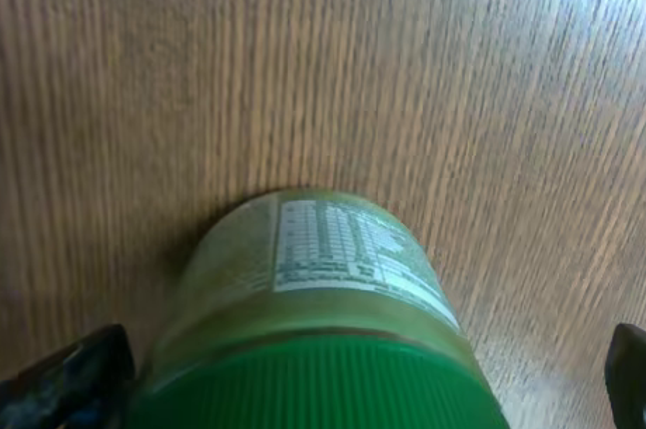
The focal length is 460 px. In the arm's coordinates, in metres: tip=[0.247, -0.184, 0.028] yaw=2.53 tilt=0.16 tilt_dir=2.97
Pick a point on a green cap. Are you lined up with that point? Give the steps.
Green cap: at (323, 384)
Where the gripper would land: (354, 255)
Error right in the image ≈ -0.011 m
Error up in the image ≈ 0.022 m, after correcting for the viewing angle (in raw pixels, the point is below the landing spot)
Image right, in the arm's axes = (cos(yaw), sin(yaw)) = (cos(2.53), sin(2.53)) = (-0.819, 0.574)
Image up, in the arm's axes = (-sin(yaw), cos(yaw)) = (-0.574, -0.819)
Move = error right * image right + error up * image up = -0.011 * (-0.819, 0.574) + 0.022 * (-0.574, -0.819) = (-0.004, -0.024) m
Target = tip + move = (0.247, -0.184) + (-0.004, -0.024) = (0.243, -0.208) m
Distance to move = sqrt((-0.004)^2 + (-0.024)^2) = 0.024 m
Lined up (within 0.02 m)? 0.024 >= 0.02, so no
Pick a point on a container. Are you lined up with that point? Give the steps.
Container: at (313, 344)
Where the gripper would land: (354, 255)
Error right in the image ≈ -0.011 m
Error up in the image ≈ 0.023 m, after correcting for the viewing angle (in raw pixels, the point is below the landing spot)
Image right, in the arm's axes = (cos(yaw), sin(yaw)) = (cos(2.53), sin(2.53)) = (-0.819, 0.574)
Image up, in the arm's axes = (-sin(yaw), cos(yaw)) = (-0.574, -0.819)
Move = error right * image right + error up * image up = -0.011 * (-0.819, 0.574) + 0.023 * (-0.574, -0.819) = (-0.004, -0.025) m
Target = tip + move = (0.247, -0.184) + (-0.004, -0.025) = (0.243, -0.209) m
Distance to move = sqrt((-0.004)^2 + (-0.025)^2) = 0.025 m
Lined up (within 0.02 m)? 0.025 >= 0.02, so no
